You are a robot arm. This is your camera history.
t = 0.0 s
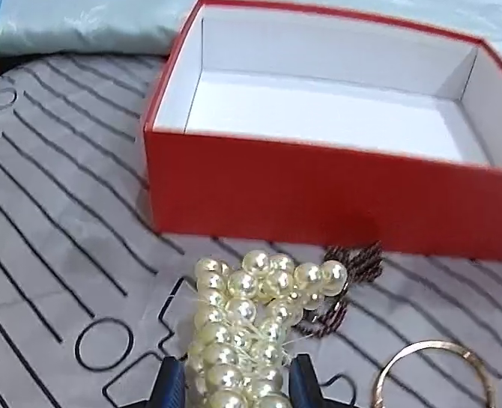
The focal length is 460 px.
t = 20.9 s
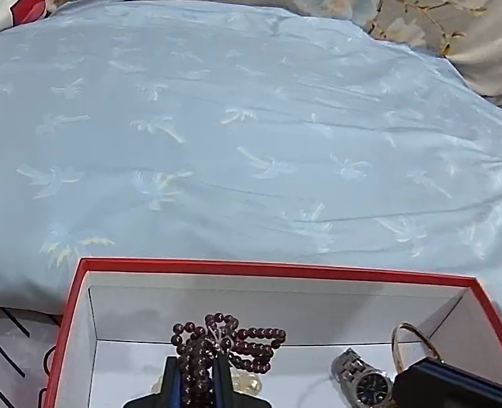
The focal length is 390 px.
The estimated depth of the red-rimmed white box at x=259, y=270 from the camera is 18.3 cm.
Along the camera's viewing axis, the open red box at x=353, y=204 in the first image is 21.4 cm out.
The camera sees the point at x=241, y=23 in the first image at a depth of 33.4 cm.
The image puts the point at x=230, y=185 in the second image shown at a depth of 28.1 cm.
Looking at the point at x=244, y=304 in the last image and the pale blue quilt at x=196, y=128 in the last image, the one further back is the pale blue quilt at x=196, y=128 in the last image.
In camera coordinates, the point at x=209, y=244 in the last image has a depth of 23.0 cm.
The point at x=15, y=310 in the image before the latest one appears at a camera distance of 19.1 cm.
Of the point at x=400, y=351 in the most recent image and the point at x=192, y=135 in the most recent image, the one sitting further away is the point at x=192, y=135 in the most recent image.
